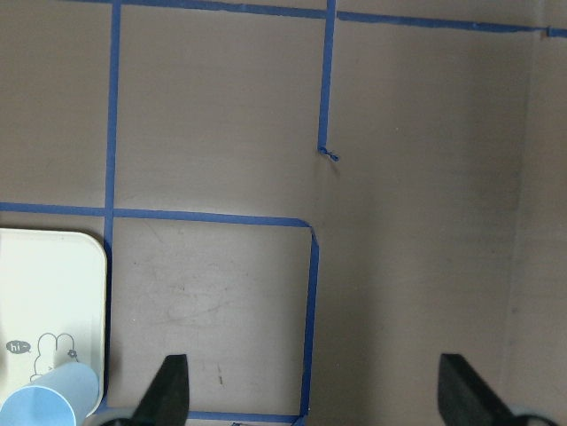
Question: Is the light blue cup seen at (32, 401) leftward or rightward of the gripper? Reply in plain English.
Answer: To reach the light blue cup seen at (32, 401), the hand has to go left.

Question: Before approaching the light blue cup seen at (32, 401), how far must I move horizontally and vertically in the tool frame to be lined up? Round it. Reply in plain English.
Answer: To center the light blue cup seen at (32, 401) on the tool axis, the gripper moves 28 centimetres left and 17 centimetres down.

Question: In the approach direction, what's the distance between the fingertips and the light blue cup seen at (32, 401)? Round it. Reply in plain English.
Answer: Along the gripper's pointing direction, the light blue cup seen at (32, 401) lies ahead of the fingertips by 26 centimetres.

